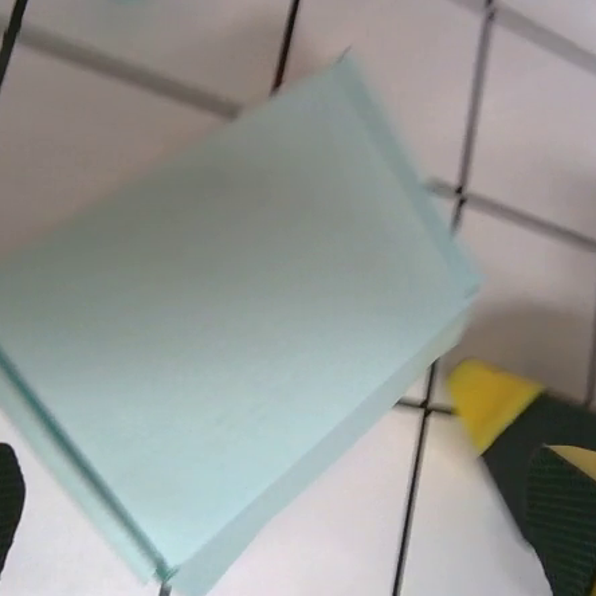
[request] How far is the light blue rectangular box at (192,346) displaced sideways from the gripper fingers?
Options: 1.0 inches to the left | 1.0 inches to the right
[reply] 1.0 inches to the left
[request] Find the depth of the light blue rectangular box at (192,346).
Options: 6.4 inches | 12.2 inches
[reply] 6.4 inches
